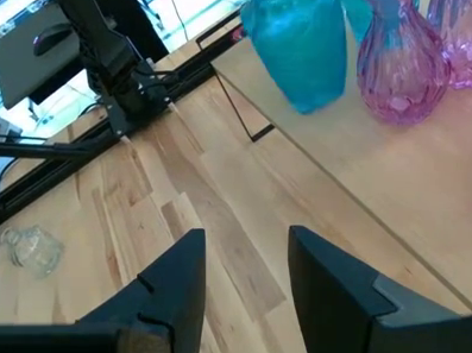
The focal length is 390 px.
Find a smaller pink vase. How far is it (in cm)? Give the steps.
Pixel: (402, 64)
Endpoints: (362, 43), (441, 43)
Span in pixels = 441 - 362 = 79 px
True span ≈ 4.9 cm
Depth = focal length * true span / span in pixels = 390 * 4.9 / 79 = 24.2 cm
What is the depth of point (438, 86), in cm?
26.0
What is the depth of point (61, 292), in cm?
55.8
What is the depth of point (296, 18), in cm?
28.8
